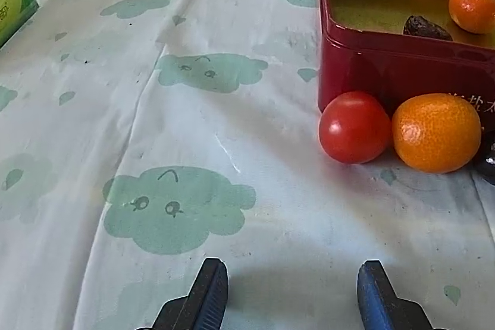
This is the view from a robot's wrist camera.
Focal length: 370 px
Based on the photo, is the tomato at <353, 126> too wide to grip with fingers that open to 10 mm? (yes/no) yes
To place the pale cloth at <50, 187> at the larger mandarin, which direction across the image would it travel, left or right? right
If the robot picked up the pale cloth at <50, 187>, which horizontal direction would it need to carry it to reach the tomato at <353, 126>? right
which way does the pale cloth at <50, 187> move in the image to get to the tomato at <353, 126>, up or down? up
